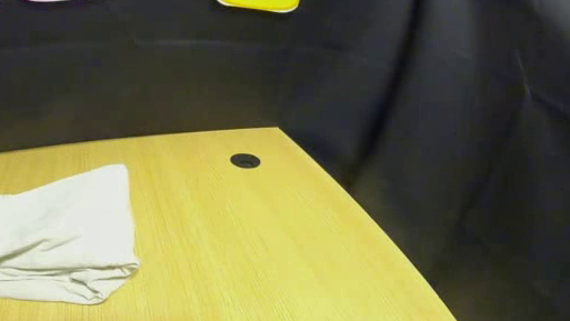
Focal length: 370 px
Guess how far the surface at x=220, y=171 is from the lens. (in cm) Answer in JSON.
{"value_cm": 60.9}

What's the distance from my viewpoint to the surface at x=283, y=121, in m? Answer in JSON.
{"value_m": 0.793}

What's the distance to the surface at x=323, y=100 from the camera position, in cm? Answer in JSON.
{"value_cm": 78.5}

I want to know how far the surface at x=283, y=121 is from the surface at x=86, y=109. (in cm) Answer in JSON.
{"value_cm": 41.6}

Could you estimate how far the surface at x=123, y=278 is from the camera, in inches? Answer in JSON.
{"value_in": 13.8}

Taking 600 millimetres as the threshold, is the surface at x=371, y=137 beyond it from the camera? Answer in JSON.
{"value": true}

